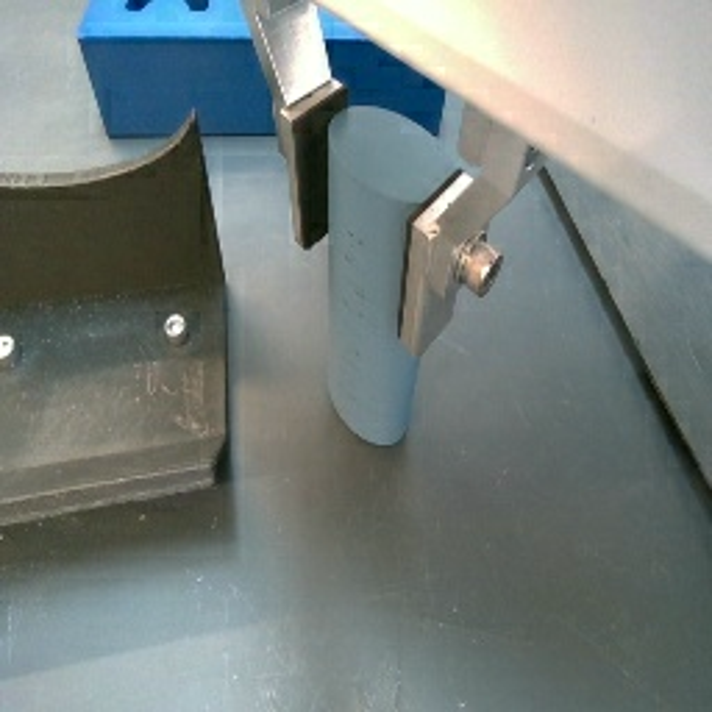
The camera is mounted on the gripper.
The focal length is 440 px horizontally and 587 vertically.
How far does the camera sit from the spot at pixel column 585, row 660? Roughly 6.2 inches.
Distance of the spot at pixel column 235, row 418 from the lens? I'd say 7.7 inches.
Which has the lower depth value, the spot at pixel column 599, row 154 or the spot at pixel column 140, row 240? I'd say the spot at pixel column 599, row 154.
